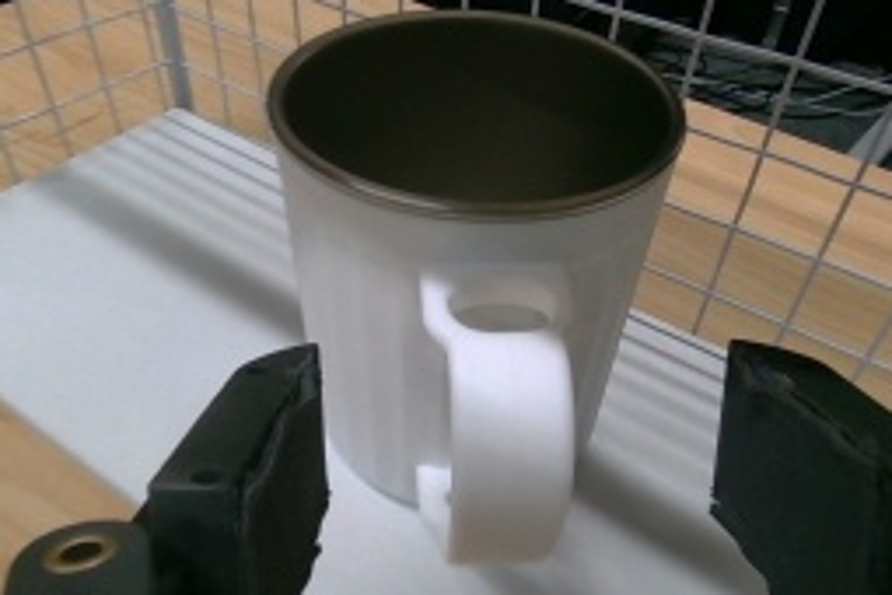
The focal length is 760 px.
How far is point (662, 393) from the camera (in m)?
0.24
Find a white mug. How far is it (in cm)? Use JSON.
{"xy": [480, 131], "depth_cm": 21.1}
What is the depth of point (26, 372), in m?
0.23
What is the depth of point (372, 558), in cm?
19.6
